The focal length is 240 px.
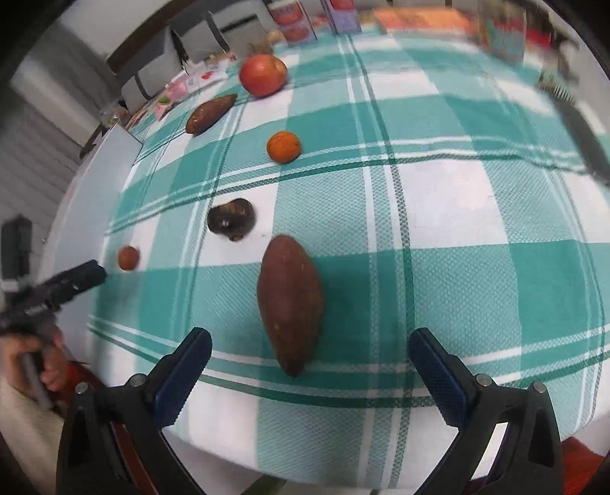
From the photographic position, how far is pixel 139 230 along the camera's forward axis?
26.7 centimetres

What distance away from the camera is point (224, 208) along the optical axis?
0.585 ft

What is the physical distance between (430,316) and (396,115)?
18.7 centimetres

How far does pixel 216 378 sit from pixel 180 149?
0.334 meters

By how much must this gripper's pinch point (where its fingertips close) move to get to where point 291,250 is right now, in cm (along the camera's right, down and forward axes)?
(-1.1, -4.4, 1.0)

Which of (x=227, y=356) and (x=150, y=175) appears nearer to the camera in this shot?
(x=227, y=356)

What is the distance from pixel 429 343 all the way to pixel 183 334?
0.622 feet

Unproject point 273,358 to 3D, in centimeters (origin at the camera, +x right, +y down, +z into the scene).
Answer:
(-2.3, 6.6, 15.0)

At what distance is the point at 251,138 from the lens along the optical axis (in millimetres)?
241

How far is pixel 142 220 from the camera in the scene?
274 millimetres

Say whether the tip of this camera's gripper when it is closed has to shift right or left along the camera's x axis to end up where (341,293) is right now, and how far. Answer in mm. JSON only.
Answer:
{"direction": "right", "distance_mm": 20}

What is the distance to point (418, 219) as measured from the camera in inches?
5.84

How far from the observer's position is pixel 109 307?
0.245m

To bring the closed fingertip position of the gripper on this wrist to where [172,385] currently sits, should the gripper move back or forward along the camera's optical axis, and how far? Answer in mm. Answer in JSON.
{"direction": "back", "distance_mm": 64}

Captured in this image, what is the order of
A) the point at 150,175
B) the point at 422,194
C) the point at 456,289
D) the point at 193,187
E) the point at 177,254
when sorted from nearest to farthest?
the point at 456,289 → the point at 422,194 → the point at 177,254 → the point at 193,187 → the point at 150,175

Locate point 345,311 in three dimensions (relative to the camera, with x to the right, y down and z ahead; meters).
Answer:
(0.024, 0.031, 0.145)

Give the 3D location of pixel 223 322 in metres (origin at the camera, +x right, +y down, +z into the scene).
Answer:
(-0.067, 0.047, 0.172)

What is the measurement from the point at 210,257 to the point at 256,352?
0.096 metres

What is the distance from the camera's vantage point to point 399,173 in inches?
6.48

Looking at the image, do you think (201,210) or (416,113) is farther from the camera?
(201,210)

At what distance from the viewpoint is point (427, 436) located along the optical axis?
0.328 feet

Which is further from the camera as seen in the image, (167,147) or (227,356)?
(167,147)

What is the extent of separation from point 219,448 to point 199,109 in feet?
1.342

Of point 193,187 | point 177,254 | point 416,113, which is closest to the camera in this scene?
point 416,113

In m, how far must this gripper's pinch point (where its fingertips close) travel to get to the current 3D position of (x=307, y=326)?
0.003

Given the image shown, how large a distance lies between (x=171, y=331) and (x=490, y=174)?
31.1 cm

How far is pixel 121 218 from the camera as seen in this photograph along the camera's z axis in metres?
0.311
